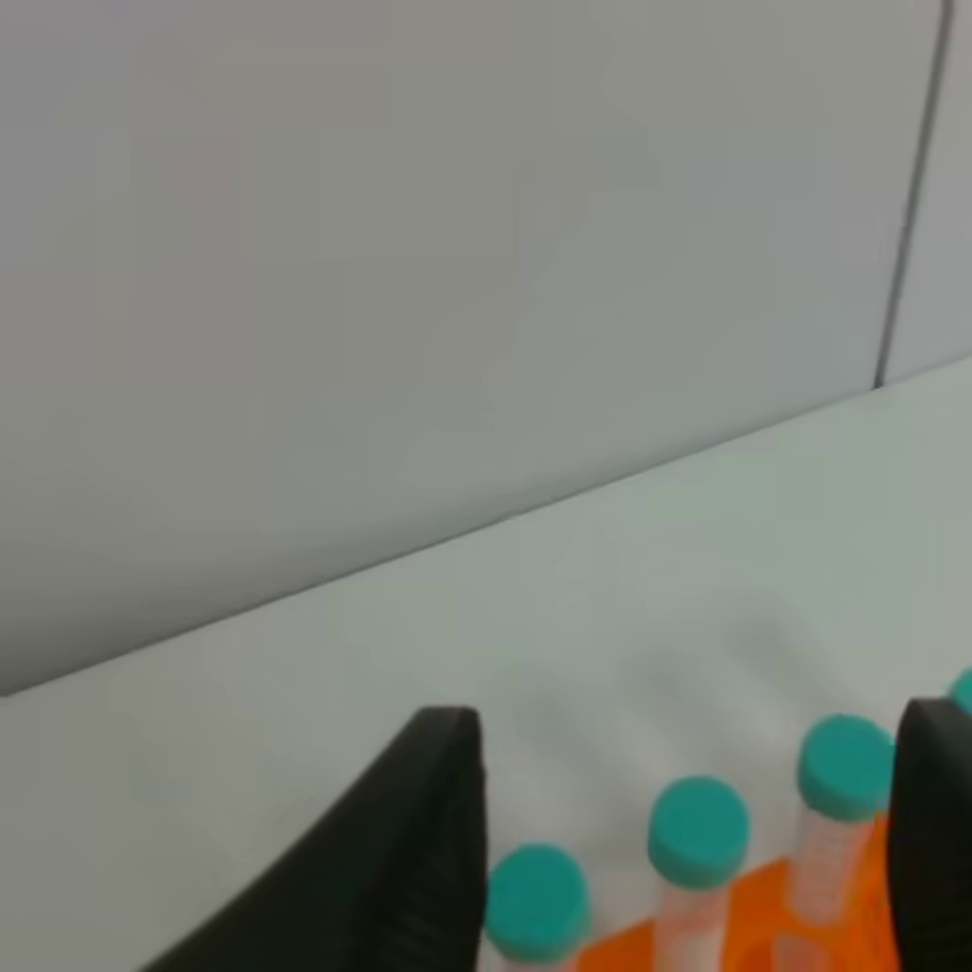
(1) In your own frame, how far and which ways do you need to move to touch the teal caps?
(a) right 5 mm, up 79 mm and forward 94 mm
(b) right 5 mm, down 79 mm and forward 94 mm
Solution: b
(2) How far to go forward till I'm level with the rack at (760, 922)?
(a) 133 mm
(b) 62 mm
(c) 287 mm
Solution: a
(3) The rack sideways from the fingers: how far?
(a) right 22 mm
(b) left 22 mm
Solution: a
